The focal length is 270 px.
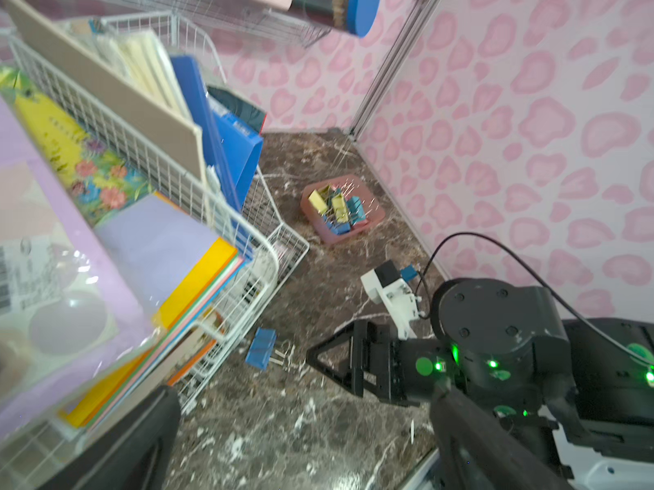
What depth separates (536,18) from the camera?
55.5 cm

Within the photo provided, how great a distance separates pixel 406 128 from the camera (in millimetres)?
805

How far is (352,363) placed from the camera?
0.270m

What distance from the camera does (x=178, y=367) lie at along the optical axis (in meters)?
0.224

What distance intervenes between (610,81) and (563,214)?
0.720 ft

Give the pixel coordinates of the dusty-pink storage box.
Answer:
[336,239]

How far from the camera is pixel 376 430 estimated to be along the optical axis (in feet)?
1.413

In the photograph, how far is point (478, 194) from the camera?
706 mm

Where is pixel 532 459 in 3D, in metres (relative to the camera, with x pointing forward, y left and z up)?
(0.069, -0.048, -0.048)

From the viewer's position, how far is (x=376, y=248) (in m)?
0.644

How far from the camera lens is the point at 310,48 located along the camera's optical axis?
60.4 centimetres

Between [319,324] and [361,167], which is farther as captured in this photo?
[361,167]

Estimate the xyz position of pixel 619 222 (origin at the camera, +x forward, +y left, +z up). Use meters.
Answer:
(0.541, -0.524, 0.038)

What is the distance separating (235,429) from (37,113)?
0.385m

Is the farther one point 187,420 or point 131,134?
point 187,420

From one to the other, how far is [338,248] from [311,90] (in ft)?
1.286

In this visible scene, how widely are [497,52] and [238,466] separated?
84.0 centimetres

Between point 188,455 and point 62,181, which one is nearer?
point 62,181
